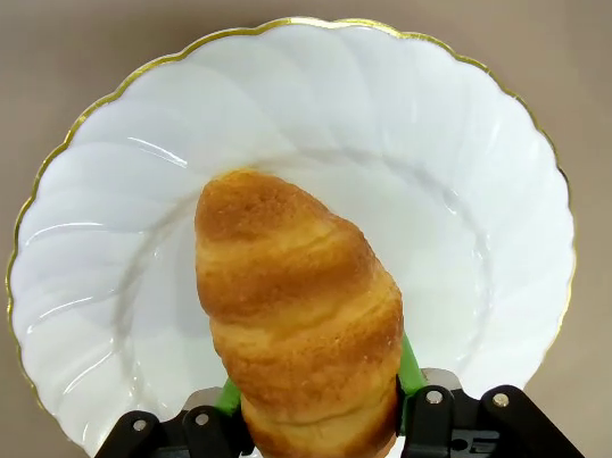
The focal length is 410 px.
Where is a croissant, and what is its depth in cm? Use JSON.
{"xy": [299, 299], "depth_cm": 10.2}
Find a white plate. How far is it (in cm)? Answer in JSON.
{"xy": [396, 128], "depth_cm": 11.6}
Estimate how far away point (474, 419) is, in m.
0.095
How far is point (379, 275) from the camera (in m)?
0.114
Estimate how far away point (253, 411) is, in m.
0.107
